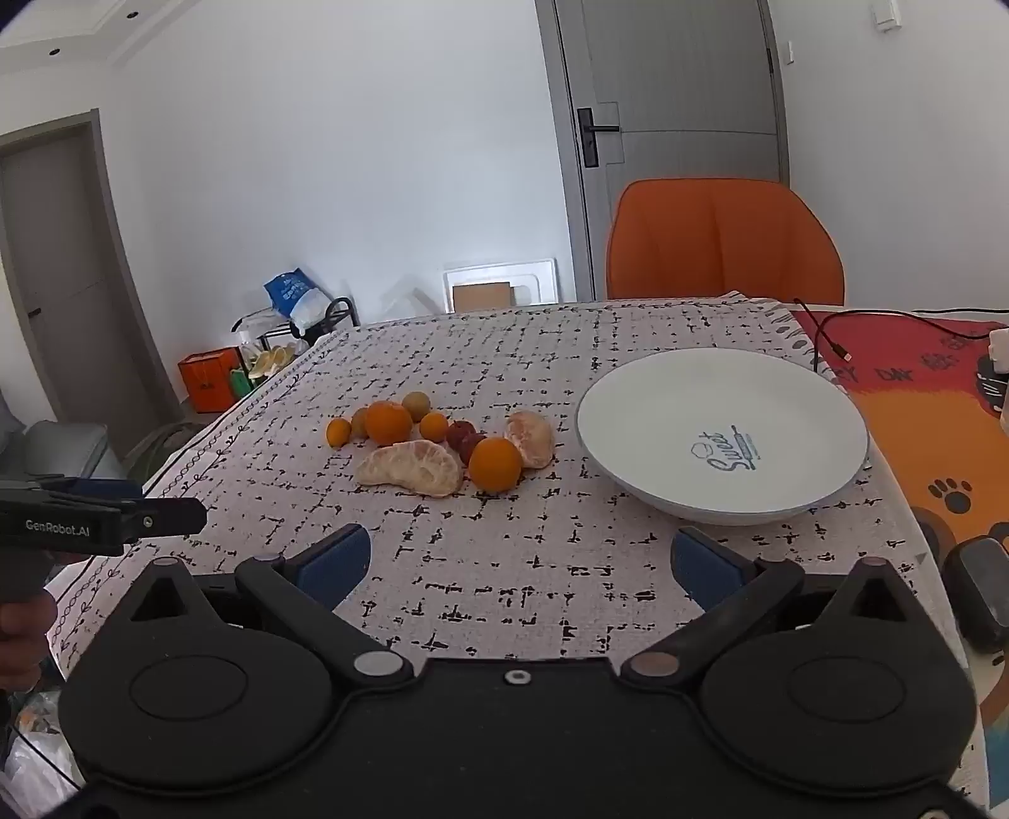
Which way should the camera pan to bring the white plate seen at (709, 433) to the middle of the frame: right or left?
Right
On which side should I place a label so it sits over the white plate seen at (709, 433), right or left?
Right
